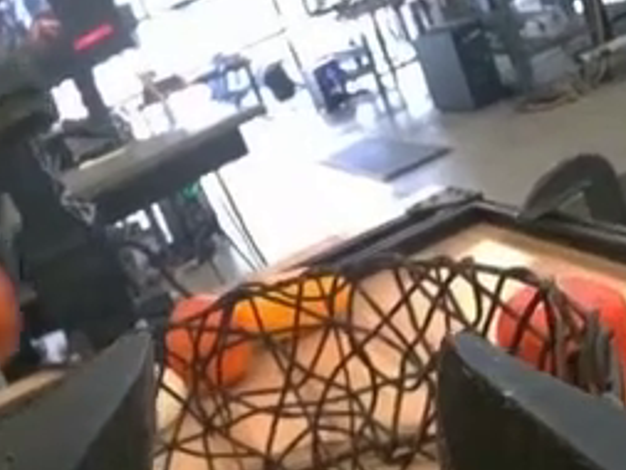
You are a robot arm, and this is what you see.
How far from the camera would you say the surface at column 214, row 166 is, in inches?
roughly 46.8 in
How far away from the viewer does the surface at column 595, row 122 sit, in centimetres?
roughly 409.2 cm
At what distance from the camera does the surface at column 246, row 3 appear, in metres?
roughly 5.142 m
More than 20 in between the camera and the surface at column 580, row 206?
yep
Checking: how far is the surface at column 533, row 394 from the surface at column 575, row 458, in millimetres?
roughly 12 mm
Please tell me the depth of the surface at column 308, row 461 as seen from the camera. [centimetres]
roughly 44.5 cm
